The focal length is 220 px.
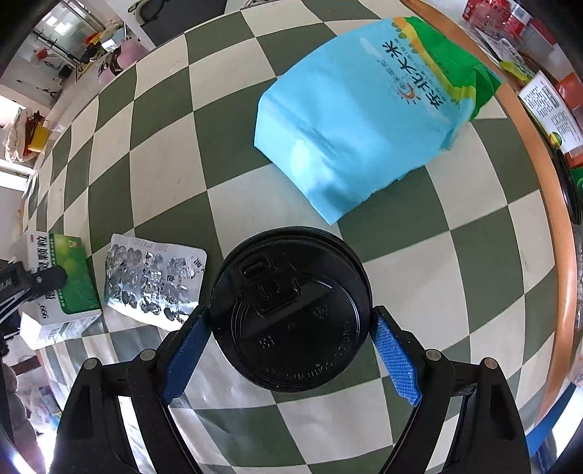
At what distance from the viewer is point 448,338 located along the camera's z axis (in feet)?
0.528

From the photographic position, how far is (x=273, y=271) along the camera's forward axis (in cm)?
11.4

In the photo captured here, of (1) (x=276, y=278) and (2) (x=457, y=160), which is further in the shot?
(2) (x=457, y=160)

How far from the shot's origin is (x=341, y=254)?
115 mm

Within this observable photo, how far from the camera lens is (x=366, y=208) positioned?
0.179 m

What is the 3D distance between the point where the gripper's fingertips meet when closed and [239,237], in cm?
8.7

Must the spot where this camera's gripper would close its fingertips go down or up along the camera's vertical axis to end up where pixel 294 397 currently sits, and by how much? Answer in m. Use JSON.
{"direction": "down", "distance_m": 0.102}

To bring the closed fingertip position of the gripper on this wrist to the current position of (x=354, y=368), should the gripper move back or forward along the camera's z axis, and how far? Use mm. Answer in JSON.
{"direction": "forward", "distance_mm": 42}

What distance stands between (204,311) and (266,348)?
4.0 cm

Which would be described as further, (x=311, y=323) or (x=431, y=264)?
(x=431, y=264)

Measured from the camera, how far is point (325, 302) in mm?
113

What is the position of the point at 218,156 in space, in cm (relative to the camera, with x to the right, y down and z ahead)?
(-7.1, -8.8, 19.7)

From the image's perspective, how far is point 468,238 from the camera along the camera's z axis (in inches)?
6.49

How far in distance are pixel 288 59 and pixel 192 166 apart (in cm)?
16.9

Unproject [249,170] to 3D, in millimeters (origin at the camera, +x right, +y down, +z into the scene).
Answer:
(-38, -70, 192)

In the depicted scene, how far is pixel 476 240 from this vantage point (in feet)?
0.535

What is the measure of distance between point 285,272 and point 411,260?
120mm

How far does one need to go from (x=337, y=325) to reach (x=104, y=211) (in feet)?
0.982

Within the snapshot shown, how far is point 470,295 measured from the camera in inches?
6.34

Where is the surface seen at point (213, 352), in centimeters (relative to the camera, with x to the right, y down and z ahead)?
(-7.3, 9.8, 18.6)

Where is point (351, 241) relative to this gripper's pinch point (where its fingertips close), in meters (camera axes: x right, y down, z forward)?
(0.047, -0.041, 0.048)

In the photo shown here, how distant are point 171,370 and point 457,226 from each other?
0.234 metres

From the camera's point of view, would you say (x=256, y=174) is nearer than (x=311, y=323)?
No

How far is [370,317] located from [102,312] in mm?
308

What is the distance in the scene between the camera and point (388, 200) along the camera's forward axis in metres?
0.178
